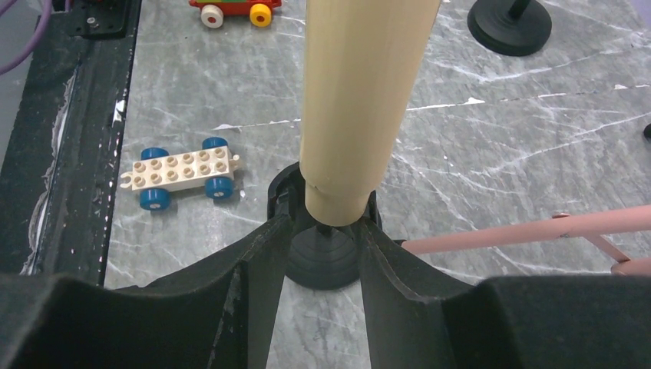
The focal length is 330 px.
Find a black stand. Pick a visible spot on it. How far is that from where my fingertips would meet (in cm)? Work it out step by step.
Where the fingertips would meet: pixel (318, 225), depth ≈ 14.9 cm
Black stand: pixel (509, 26), depth ≈ 43.9 cm
Ahead = object depth - fingertip depth = 43.9 - 14.9 = 29.0 cm
Right of the fingertips ≈ 24.2 cm
Down from the fingertips ≈ -22.6 cm
Distance = √(ahead² + right² + down²) = √(29.0² + 24.2² + (-22.6)²) = 44.0 cm
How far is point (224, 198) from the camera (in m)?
0.351
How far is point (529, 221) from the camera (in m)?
0.349
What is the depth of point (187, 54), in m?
0.428
